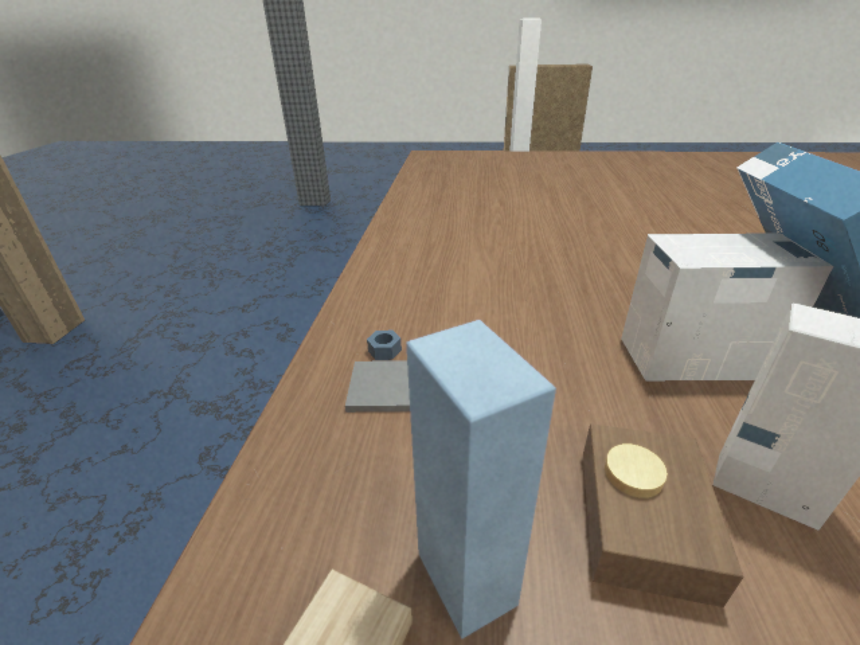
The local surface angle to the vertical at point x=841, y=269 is 38°.
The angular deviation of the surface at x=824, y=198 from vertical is 52°.
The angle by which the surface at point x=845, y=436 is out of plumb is 0°.
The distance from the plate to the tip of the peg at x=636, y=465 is 0.3 inches.
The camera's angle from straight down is 57°.
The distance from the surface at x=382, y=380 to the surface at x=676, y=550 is 8.7 inches.
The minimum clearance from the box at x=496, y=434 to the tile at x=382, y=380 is 4.0 inches.
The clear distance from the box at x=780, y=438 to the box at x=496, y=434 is 5.8 inches.
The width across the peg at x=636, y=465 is 1.2 inches.
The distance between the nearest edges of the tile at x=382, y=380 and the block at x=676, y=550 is 4.7 inches.
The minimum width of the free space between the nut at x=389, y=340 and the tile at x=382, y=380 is 0.3 inches.
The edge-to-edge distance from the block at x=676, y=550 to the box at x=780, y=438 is 0.6 inches.
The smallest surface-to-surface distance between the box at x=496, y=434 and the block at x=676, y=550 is 1.6 inches.
